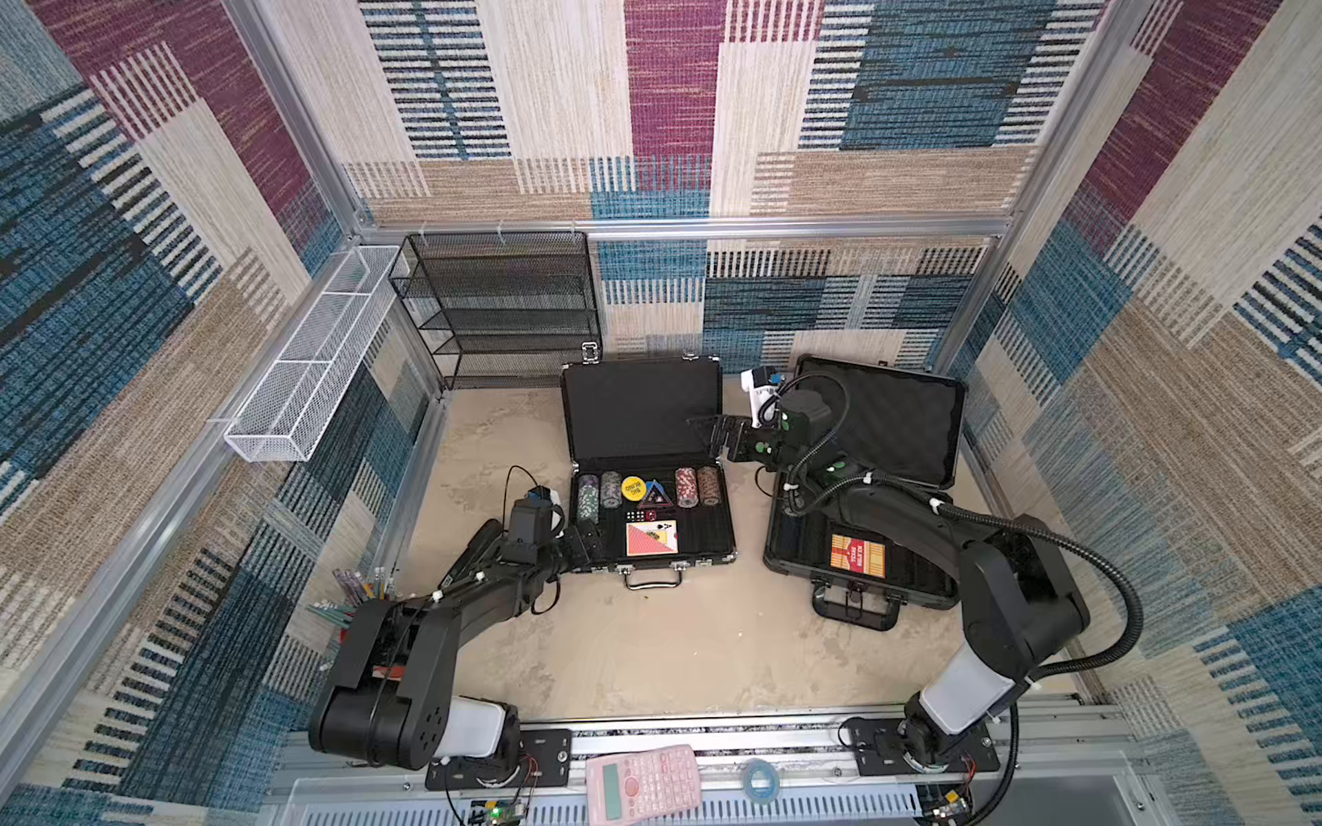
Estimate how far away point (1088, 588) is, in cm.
83.0
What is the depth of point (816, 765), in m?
0.746
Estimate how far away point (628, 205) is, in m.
0.944
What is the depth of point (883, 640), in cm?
86.0
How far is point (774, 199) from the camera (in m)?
0.942
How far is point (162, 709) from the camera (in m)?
0.583
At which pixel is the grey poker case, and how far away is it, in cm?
(859, 563), 90.4 cm
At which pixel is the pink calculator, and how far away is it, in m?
(622, 789), 0.709 m
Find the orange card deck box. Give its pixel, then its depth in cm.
(858, 555), 91.5 cm
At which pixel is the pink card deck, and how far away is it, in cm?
(644, 538), 94.5 cm
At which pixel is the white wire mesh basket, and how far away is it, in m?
(282, 418), 0.713 m
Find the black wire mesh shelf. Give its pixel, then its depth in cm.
(499, 305), 111.6 cm
